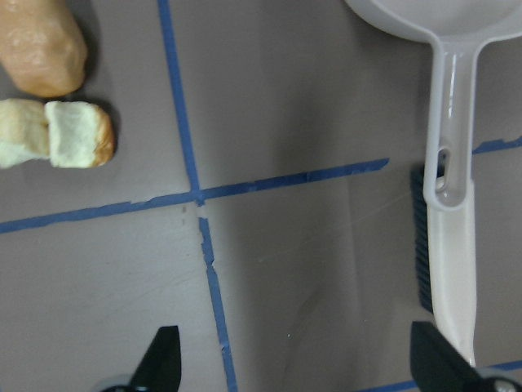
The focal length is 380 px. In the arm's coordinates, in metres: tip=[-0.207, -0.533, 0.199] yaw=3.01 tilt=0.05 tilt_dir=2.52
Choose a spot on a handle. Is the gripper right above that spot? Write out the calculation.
Handle: pixel (450, 126)
Where the gripper would land: (268, 227)
Offset right in the picture ≈ 0.135 m
Offset up in the picture ≈ 0.091 m
Picture right, in the arm's axes = (cos(yaw), sin(yaw)) = (cos(3.01), sin(3.01)) = (-0.991, 0.131)
Picture up, in the arm's axes = (-sin(yaw), cos(yaw)) = (-0.131, -0.991)
Move = offset right * picture right + offset up * picture up = 0.135 * (-0.991, 0.131) + 0.091 * (-0.131, -0.991) = (-0.146, -0.072) m
Target = tip + move = (-0.207, -0.533) + (-0.146, -0.072) = (-0.353, -0.605) m
Distance to move = sqrt((-0.146)^2 + (-0.072)^2) = 0.163 m
Lined up (within 0.02 m)? 0.163 >= 0.02, so no
